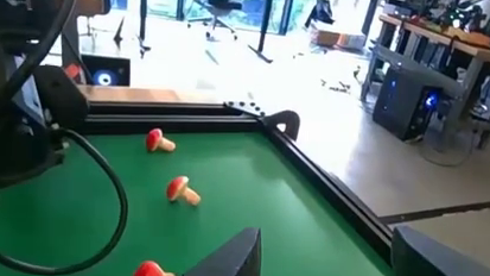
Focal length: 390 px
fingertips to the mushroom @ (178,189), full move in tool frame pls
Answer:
5.4 in to the left, 3.7 in down, 11.0 in forward
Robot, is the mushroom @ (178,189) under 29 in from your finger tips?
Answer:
yes
